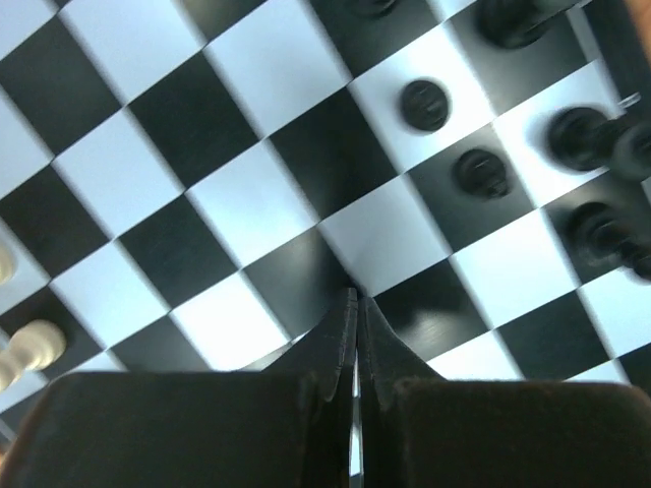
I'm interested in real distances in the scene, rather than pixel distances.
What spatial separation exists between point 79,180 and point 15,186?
2.3cm

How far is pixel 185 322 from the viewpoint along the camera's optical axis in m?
0.163

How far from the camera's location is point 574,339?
145 millimetres

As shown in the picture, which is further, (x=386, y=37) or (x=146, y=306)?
(x=146, y=306)

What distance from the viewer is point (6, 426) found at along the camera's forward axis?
0.617ft

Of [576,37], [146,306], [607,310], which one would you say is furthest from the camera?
[146,306]

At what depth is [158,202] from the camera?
150mm

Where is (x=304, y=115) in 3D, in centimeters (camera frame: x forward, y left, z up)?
(13.6, 0.6, 3.9)

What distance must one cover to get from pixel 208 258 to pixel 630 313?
0.476 ft

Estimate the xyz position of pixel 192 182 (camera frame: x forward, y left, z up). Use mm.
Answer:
(147, 43, 20)

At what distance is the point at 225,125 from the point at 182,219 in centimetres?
3.5

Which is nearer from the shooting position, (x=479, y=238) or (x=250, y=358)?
(x=479, y=238)

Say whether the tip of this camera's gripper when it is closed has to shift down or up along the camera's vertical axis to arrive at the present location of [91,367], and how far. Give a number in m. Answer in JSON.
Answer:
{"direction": "down", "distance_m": 0.027}

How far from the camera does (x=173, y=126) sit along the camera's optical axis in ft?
0.466

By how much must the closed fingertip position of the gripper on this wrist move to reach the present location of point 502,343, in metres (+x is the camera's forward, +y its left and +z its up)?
(0.000, -0.052, -0.015)

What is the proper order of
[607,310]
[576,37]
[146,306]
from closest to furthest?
[576,37], [607,310], [146,306]

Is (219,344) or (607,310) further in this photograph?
(219,344)

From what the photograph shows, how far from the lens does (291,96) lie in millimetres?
135

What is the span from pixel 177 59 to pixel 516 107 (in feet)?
0.337

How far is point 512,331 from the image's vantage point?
14.7 cm

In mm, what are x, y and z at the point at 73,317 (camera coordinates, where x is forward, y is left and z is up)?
(168, 93, -27)

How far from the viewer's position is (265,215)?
5.77 inches

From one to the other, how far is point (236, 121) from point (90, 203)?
59 mm

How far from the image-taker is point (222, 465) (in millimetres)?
30

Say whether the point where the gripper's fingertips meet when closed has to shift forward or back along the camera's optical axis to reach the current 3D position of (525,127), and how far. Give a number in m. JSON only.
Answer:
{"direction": "back", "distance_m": 0.021}

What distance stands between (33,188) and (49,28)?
0.168 ft

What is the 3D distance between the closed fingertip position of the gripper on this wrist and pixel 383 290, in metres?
0.010
